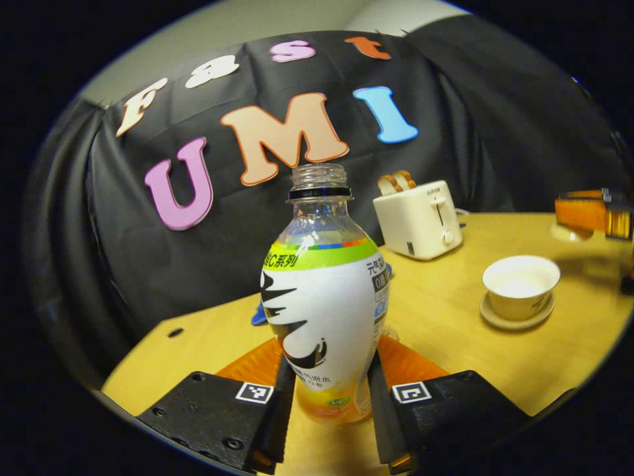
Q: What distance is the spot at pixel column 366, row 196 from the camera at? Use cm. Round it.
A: About 74 centimeters.
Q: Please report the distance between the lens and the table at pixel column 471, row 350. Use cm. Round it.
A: About 15 centimeters.
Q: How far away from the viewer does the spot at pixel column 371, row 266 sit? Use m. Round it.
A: About 0.08 meters.
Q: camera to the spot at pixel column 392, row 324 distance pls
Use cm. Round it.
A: About 27 centimeters.
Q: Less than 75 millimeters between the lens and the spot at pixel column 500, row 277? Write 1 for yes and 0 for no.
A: 0
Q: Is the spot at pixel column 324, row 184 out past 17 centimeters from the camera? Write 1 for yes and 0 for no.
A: 0
